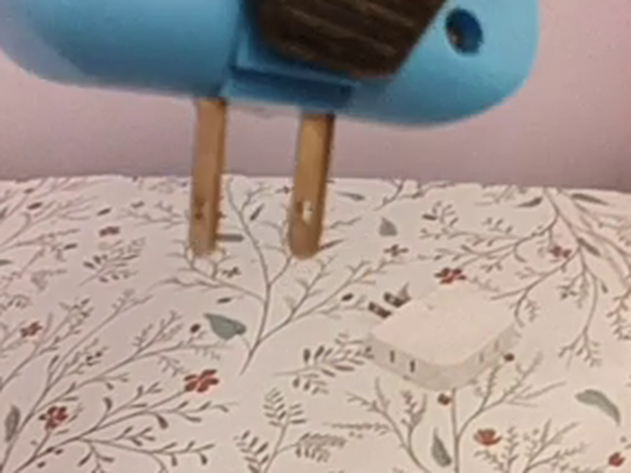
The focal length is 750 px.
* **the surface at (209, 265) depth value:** 47.5 centimeters
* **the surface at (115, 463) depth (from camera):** 31.4 centimeters
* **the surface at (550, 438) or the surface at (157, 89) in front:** the surface at (157, 89)
